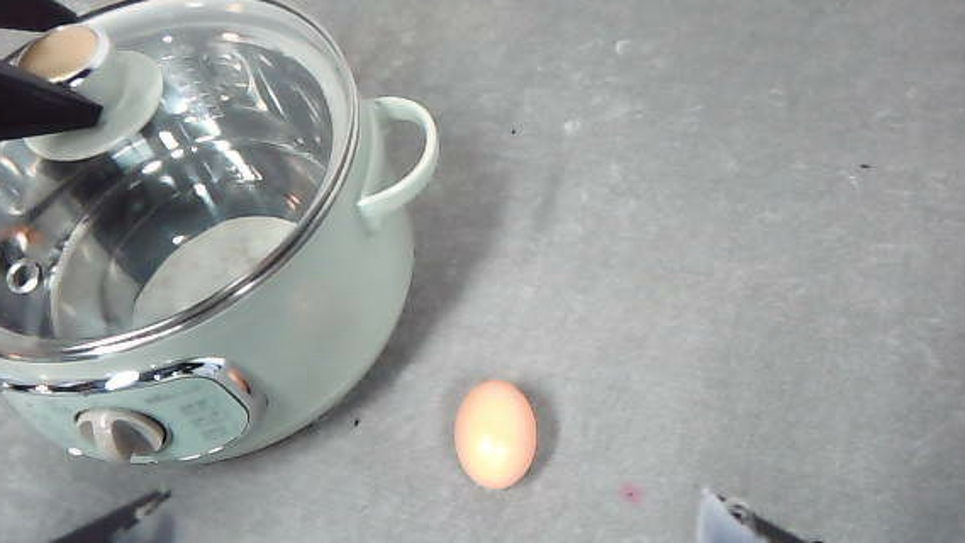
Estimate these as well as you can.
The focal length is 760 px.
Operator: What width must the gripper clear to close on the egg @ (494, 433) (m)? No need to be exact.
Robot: 0.04 m.
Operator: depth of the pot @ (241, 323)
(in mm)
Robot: 340 mm.
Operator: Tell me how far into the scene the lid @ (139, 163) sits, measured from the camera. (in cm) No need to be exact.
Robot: 45 cm.
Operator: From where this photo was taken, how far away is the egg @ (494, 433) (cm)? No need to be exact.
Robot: 38 cm.
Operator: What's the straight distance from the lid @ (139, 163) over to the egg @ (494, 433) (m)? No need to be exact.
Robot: 0.26 m.
